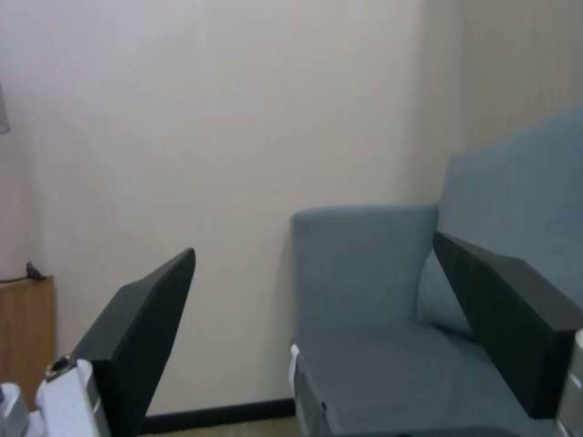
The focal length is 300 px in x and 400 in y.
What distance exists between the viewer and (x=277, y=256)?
1.139 meters

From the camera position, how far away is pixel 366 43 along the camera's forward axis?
1.217 metres

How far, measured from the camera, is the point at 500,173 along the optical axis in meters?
0.752

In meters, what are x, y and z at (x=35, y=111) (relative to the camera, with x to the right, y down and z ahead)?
(-0.901, -0.273, 1.042)

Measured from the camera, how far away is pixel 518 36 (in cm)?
102.5

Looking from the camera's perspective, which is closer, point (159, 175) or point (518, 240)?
point (518, 240)

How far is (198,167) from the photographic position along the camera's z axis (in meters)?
1.112

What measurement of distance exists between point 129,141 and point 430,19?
126.9cm

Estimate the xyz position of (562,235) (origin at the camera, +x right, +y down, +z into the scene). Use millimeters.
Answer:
(512, 28, 559)

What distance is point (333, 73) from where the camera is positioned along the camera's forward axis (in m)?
1.194

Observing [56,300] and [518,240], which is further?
[56,300]

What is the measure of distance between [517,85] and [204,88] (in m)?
1.122

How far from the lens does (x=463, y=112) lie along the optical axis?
50.01 inches

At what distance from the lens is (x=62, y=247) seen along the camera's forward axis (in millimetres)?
1038

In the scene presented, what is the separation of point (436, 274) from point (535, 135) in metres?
0.359

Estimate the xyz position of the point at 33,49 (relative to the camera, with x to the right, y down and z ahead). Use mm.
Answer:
(-910, -440, 1046)

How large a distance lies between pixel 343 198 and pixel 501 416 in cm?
80.1

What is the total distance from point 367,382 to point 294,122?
0.804 metres

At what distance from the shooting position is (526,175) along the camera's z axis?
2.204ft

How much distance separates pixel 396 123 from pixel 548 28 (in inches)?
19.71
